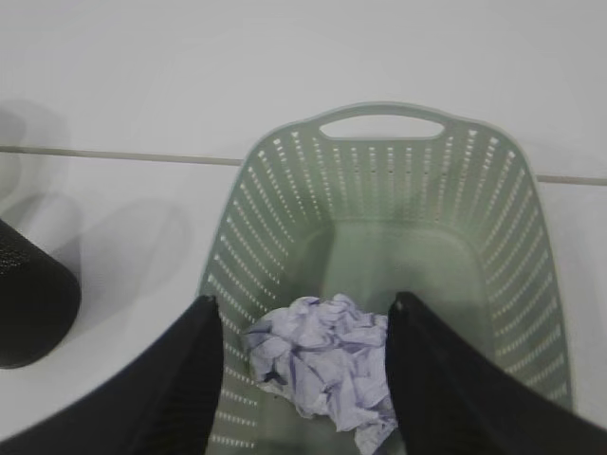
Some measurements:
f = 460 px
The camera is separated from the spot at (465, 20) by 421 millimetres.
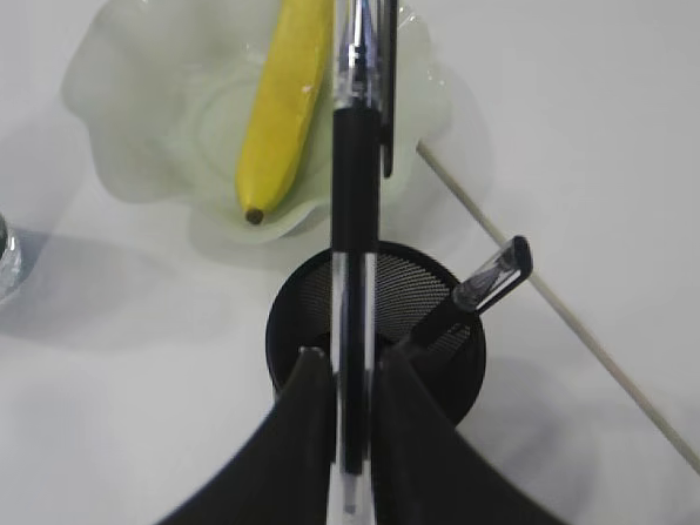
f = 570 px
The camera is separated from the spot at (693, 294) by 352 millimetres.
